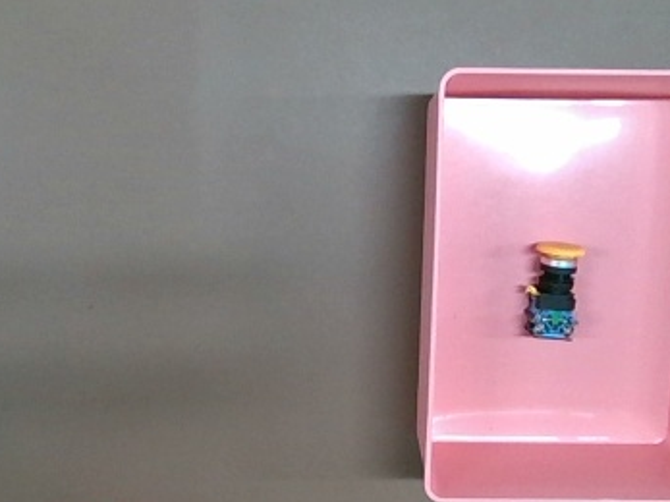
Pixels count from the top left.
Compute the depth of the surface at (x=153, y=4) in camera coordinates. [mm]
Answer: 607 mm, roughly.
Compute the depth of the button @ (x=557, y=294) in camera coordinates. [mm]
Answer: 620 mm, roughly.
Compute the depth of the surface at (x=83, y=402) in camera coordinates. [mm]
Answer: 646 mm, roughly.
